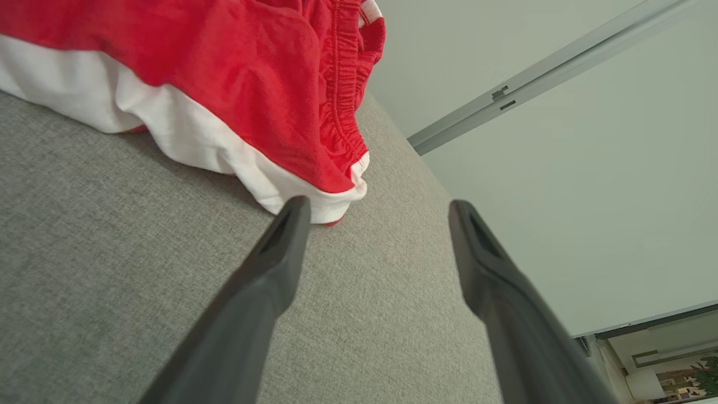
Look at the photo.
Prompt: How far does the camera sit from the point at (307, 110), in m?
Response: Roughly 0.181m.

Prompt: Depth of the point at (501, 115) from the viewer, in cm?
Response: Around 76.0cm.

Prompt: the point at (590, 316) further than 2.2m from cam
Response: no

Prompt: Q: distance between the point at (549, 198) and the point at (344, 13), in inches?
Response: I get 33.1in.

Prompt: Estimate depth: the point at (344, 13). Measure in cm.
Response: Estimated at 21.8cm.

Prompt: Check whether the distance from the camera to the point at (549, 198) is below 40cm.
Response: no

